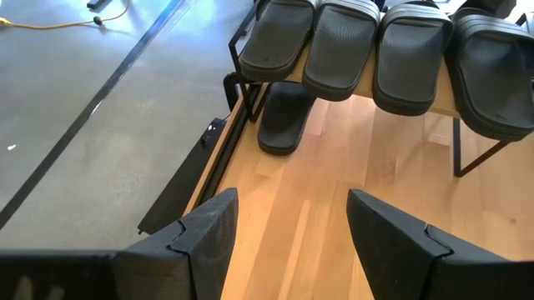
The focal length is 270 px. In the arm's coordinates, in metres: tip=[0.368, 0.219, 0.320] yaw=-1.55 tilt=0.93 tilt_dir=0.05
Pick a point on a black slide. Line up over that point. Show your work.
Black slide: at (415, 25)
Going straight down, the gripper lands at: (288, 293)
Offset right in the image ≈ 0.189 m
Offset up in the image ≈ 0.308 m
Image right, in the arm's axes = (cos(yaw), sin(yaw)) = (cos(-1.55), sin(-1.55)) = (0.021, -1.000)
Image up, in the arm's axes = (-sin(yaw), cos(yaw)) = (1.000, 0.021)
Move = offset right * image right + offset up * image up = 0.189 * (0.021, -1.000) + 0.308 * (1.000, 0.021) = (0.312, -0.183) m
New position = tip + move = (0.368, 0.219) + (0.312, -0.183) = (0.680, 0.036) m
Distance to move = sqrt(0.312^2 + (-0.183)^2) = 0.362 m
Lined up to begin with (within 0.02 m)? 0.362 >= 0.02, so no
